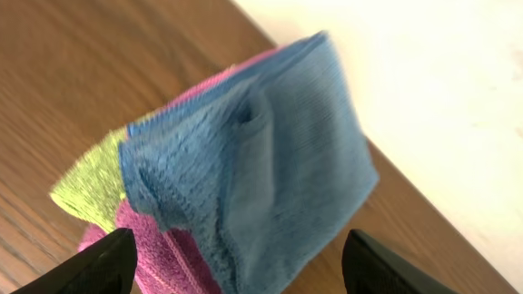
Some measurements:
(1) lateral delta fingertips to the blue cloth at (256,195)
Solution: right by 11 mm
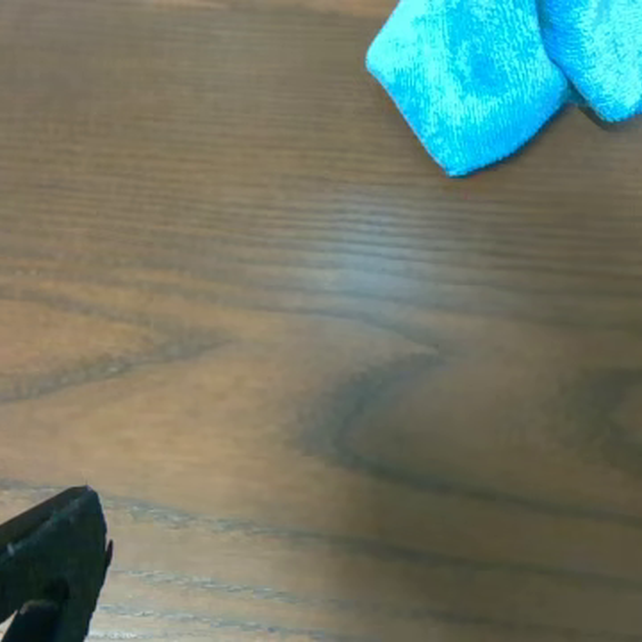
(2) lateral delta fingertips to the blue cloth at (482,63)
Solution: right by 43 mm
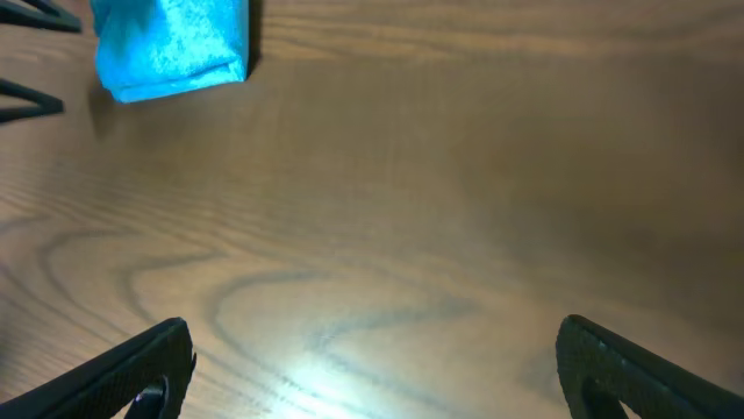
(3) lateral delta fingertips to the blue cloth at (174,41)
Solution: left by 173 mm
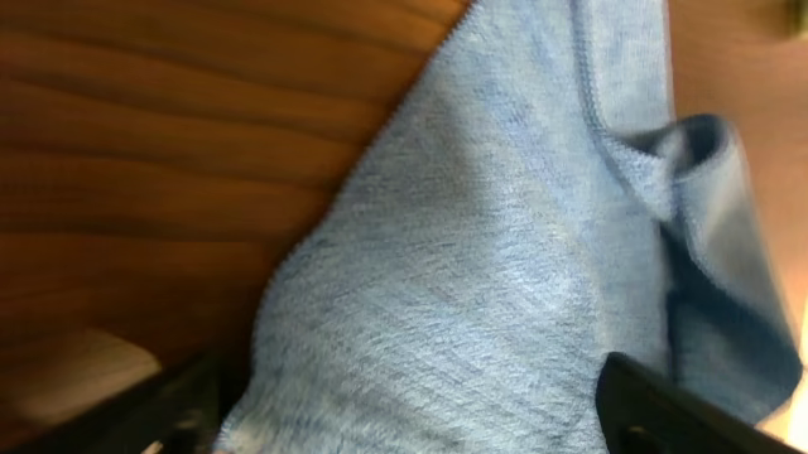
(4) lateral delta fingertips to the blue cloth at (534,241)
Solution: right by 48 mm
